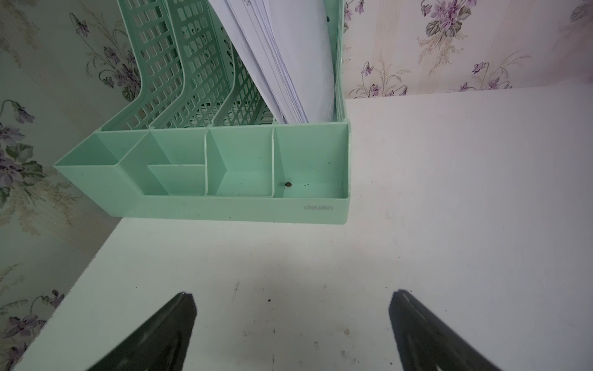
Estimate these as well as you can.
Operator: What's the distance to the spot at pixel (123, 331) from the camera position? Answer in centimetres. Number only.
Robot: 19.2
Operator: Camera-wise, the spot at pixel (521, 149) or the spot at pixel (486, 198), which is closer?
Robot: spot at pixel (486, 198)
Operator: Which one is deeper in the image, the spot at pixel (278, 132) or the spot at pixel (263, 300)?
Robot: spot at pixel (278, 132)
